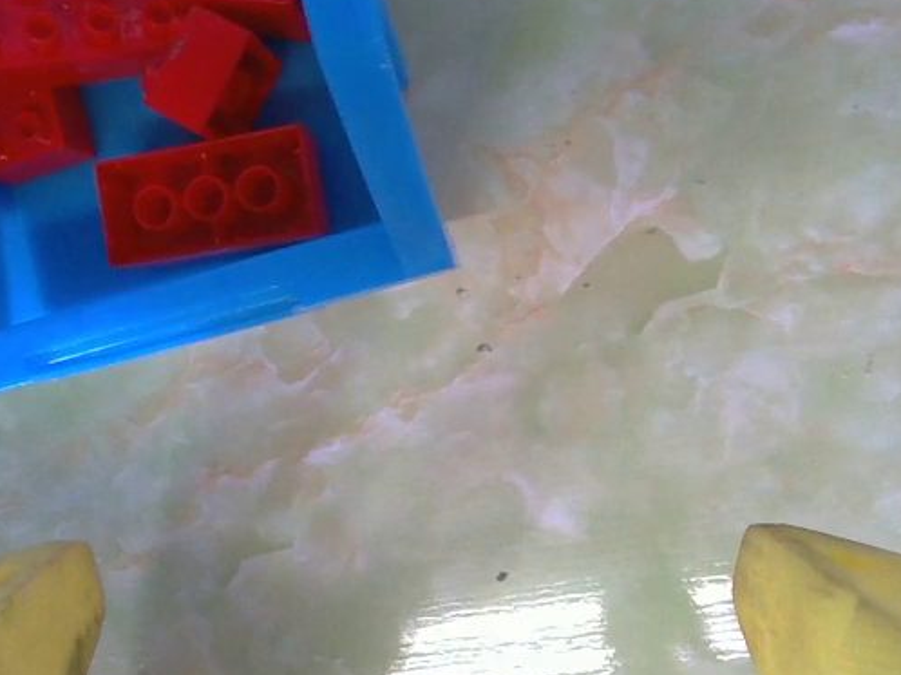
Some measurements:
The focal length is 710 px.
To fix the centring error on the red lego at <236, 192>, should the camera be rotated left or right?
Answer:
Left.
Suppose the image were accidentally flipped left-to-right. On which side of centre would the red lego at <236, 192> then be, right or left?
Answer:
Right.
